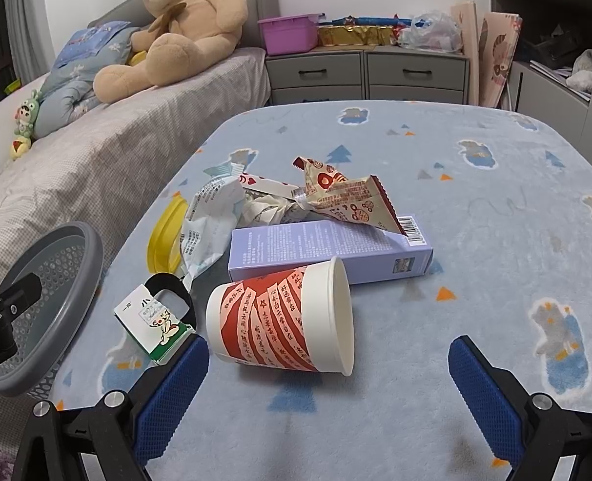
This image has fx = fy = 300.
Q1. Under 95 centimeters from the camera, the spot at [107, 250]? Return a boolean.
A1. True

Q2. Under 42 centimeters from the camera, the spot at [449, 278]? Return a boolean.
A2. True

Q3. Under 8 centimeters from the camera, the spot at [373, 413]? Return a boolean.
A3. False

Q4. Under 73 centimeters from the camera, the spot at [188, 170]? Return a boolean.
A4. True

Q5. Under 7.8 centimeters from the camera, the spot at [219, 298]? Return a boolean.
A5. False

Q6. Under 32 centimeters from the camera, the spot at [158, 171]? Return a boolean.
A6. False

